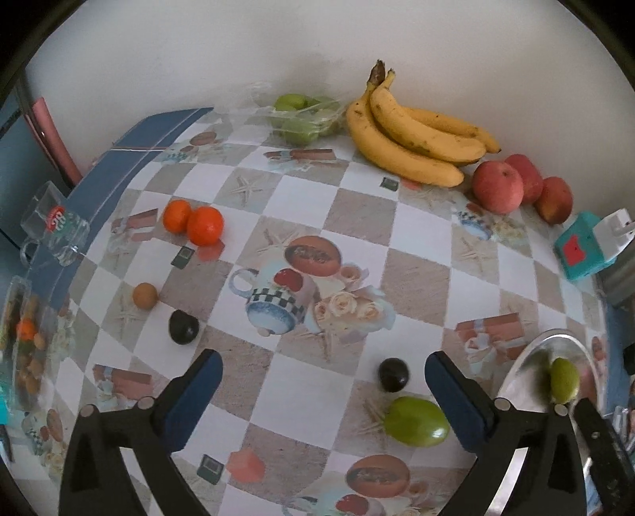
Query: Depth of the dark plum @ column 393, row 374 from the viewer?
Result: ~16 cm
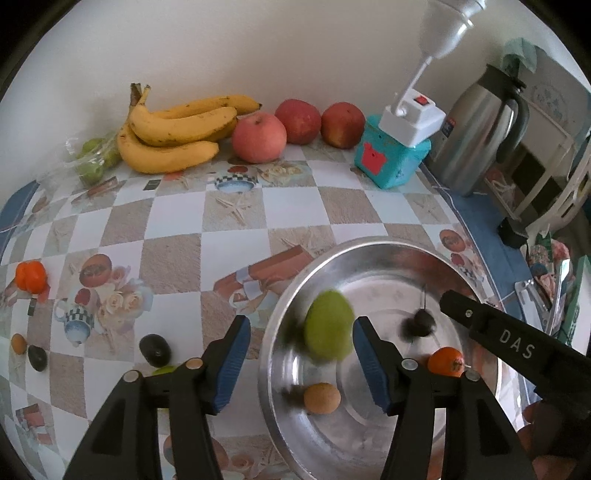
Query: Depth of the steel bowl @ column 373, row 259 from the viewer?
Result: ~20 cm
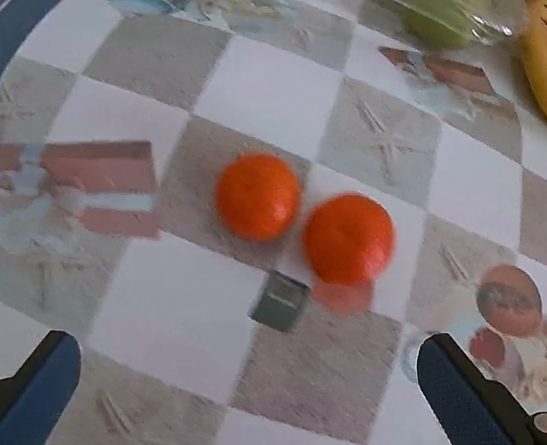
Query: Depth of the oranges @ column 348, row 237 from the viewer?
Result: ~16 cm
